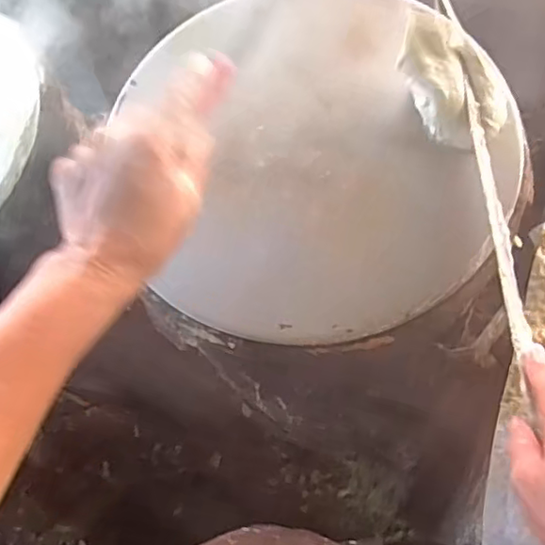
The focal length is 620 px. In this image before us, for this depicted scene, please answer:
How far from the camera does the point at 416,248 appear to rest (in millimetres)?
512

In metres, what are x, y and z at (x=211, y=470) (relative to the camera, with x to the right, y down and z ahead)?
(-0.132, 0.430, 1.347)

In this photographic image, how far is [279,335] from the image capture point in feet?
1.670

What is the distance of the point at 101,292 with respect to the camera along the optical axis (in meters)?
0.338

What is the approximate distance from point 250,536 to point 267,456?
0.884 metres

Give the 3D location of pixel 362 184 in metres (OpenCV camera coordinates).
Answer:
(0.078, -0.076, 0.534)

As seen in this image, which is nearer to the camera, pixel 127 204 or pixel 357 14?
pixel 127 204

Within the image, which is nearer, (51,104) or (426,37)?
(426,37)

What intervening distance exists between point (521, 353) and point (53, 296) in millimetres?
318

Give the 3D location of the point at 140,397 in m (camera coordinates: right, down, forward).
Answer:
(-0.283, 0.270, 1.355)

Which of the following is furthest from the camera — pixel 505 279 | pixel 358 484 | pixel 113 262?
pixel 358 484

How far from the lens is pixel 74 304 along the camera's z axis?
1.078 feet

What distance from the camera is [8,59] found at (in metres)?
0.645

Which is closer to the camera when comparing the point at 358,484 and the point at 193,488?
the point at 358,484

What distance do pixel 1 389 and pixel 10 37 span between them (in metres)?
0.466

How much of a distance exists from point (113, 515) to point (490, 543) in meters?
0.950

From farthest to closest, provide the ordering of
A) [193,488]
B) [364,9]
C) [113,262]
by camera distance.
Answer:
[193,488] > [364,9] > [113,262]

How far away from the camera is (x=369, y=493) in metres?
1.083

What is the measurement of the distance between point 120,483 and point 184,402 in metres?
0.218

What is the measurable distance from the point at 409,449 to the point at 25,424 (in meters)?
0.805

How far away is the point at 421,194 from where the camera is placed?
51.9 cm

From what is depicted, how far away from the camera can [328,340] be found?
0.504 metres

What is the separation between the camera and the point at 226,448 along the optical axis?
1.348 m
